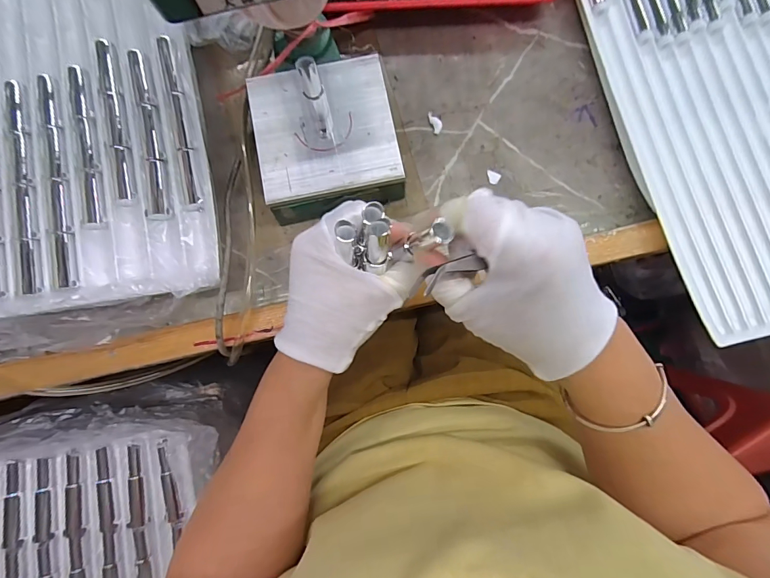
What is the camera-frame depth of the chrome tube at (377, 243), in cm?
24.3
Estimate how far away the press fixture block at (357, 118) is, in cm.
33.6
